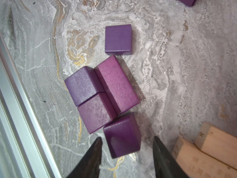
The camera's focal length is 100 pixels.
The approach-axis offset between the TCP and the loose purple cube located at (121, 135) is 0.6 centimetres.
